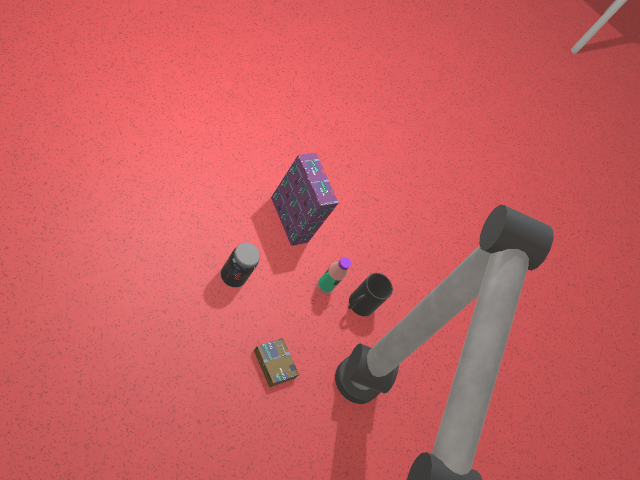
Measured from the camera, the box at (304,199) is 2.02 meters away.
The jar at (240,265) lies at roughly 1.90 meters from the camera.
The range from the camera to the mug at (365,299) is 2.04 meters.
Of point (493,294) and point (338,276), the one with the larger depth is point (338,276).
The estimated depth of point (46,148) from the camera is 1.98 meters.
